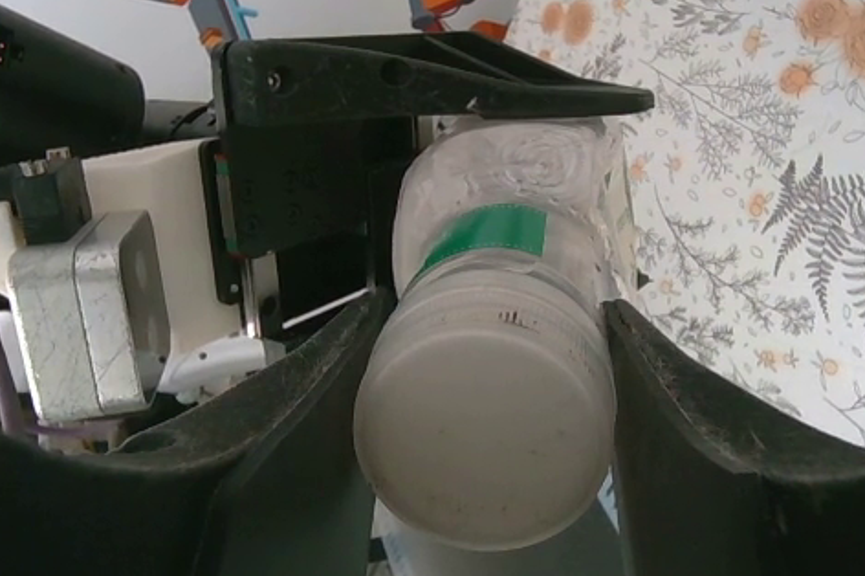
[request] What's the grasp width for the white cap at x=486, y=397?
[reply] Approx. 3.7 centimetres
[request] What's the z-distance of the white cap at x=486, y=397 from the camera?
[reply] Approx. 10.3 centimetres
